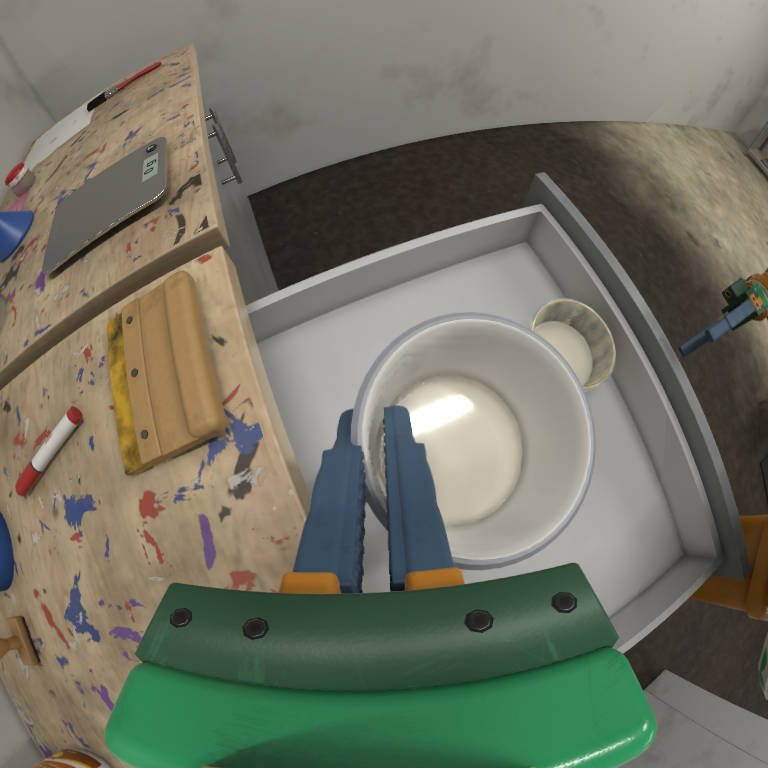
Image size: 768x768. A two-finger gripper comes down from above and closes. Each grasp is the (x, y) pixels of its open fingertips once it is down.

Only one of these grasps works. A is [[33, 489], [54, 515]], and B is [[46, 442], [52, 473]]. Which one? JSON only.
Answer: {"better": "B", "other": "finger_hits_object"}

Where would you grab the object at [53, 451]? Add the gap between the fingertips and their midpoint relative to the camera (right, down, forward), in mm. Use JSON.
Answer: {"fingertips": [[41, 434], [56, 481]], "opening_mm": 60, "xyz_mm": [-349, 76, 254]}

